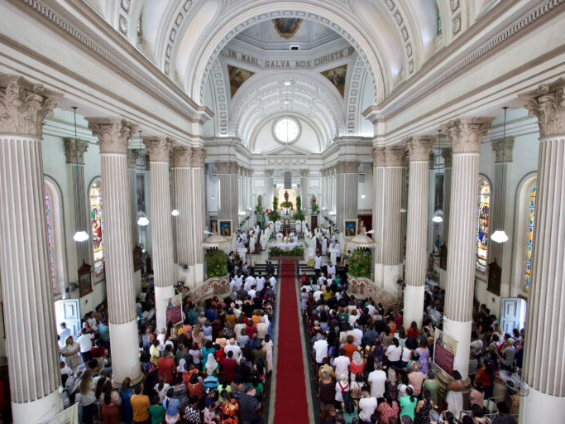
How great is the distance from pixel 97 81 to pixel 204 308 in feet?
25.7

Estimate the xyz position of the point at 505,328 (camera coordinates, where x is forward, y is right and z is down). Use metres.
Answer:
(9.42, 6.24, 3.25)

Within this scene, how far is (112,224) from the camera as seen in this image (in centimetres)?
722

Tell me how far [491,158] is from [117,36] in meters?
11.4

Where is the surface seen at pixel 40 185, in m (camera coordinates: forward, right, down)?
(4.90, -3.44, -0.37)

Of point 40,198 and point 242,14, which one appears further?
point 242,14

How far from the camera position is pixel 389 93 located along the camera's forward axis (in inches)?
463

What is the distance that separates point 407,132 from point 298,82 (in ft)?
45.8

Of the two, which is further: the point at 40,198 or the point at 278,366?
the point at 278,366

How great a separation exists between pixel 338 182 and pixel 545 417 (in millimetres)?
17890

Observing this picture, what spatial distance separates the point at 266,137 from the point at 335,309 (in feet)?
92.1

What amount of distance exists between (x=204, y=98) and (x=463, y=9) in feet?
47.1

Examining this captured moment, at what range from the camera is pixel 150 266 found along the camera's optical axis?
16.2m

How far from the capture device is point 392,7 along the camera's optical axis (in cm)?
952

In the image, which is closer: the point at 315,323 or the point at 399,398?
the point at 399,398

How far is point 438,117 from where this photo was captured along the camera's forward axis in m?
8.14

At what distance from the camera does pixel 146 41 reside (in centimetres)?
896

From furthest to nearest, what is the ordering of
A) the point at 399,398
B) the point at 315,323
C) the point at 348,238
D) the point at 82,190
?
1. the point at 348,238
2. the point at 82,190
3. the point at 315,323
4. the point at 399,398

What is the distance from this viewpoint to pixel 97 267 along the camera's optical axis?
1220 cm

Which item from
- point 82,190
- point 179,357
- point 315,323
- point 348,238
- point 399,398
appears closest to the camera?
point 399,398

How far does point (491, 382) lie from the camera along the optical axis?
709 cm

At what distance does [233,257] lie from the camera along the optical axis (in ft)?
59.4

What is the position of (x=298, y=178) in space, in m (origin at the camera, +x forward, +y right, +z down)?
(38.92, 1.81, -3.84)
